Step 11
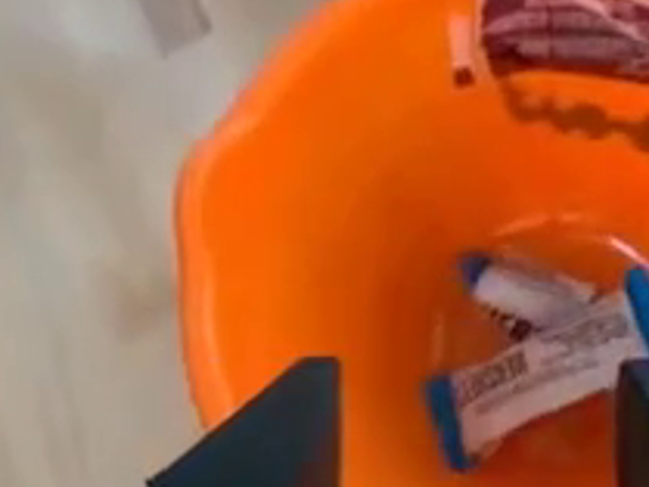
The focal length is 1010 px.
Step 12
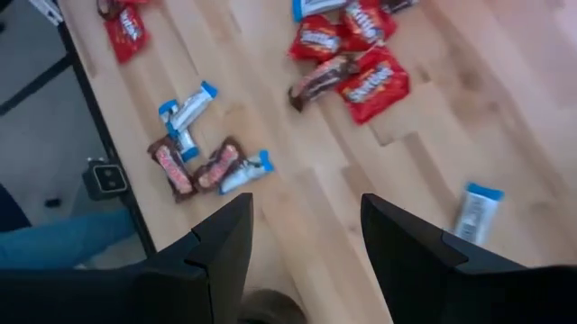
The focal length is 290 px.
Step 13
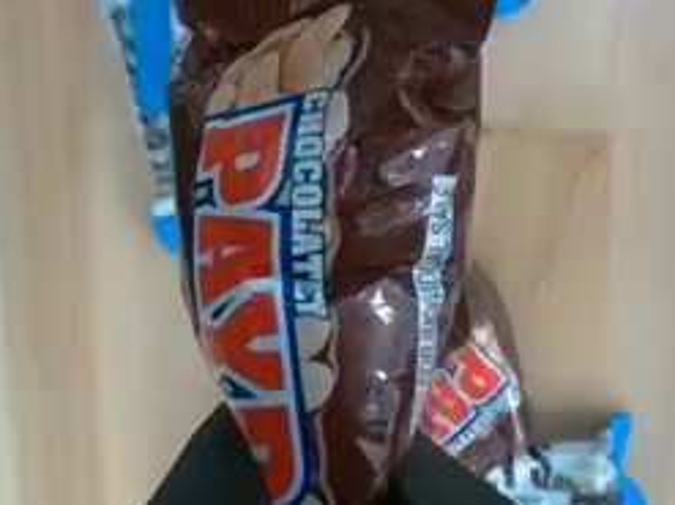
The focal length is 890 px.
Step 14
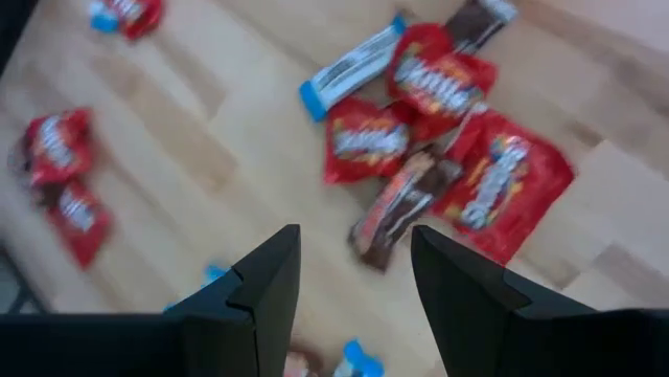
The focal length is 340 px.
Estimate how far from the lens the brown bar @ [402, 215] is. 8.9 inches.
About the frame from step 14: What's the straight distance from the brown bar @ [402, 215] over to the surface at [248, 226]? 5.3 inches.
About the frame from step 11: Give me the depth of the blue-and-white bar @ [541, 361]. 12.0 inches.
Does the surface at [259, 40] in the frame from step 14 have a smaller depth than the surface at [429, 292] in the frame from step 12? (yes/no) No.
